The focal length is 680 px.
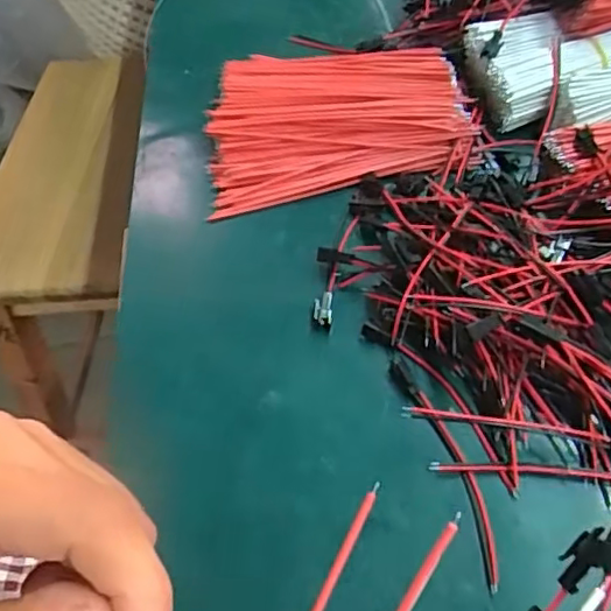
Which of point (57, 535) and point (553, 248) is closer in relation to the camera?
point (57, 535)

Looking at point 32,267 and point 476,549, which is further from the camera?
point 32,267

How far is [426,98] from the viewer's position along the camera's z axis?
15.21 inches

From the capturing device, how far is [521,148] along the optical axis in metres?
0.372

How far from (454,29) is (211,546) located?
0.327 metres

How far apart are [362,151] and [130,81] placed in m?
0.470

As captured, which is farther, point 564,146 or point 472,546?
point 564,146

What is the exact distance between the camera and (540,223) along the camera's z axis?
12.83 inches

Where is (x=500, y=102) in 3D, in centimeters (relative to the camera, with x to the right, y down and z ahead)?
(11.3, -11.7, 37.8)

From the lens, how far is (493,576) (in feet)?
0.858

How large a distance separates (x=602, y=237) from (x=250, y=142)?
20.0 centimetres

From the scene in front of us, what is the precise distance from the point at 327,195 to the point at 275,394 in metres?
0.122

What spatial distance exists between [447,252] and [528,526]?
12.3 cm

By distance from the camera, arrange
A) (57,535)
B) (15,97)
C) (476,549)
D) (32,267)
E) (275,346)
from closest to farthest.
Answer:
(57,535)
(476,549)
(275,346)
(32,267)
(15,97)

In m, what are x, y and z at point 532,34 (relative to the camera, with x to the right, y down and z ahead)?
(0.135, -0.161, 0.385)

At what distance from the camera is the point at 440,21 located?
410mm

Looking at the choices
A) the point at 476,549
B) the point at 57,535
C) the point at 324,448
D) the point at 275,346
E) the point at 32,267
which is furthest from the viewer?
the point at 32,267

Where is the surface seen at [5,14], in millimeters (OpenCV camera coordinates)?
(-579, -564, 1331)

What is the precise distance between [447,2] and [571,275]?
0.208m

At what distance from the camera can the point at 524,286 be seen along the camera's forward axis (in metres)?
0.300

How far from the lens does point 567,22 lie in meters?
0.376

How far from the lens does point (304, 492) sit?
0.289m

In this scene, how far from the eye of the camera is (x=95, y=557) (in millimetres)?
176
